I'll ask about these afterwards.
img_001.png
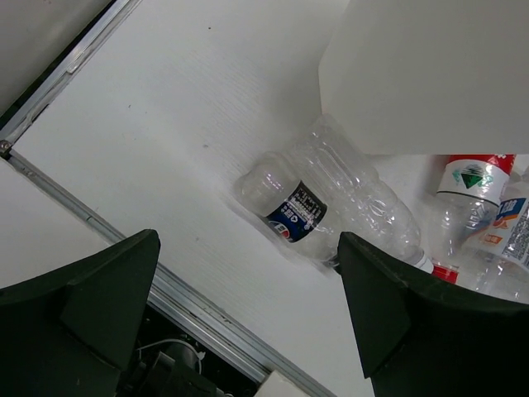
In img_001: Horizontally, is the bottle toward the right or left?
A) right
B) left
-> A
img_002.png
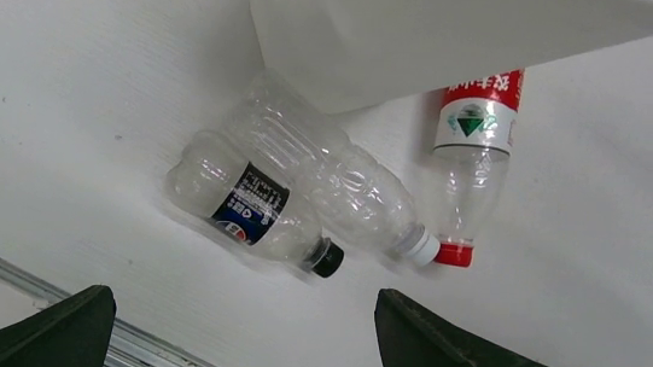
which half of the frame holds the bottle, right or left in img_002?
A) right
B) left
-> B
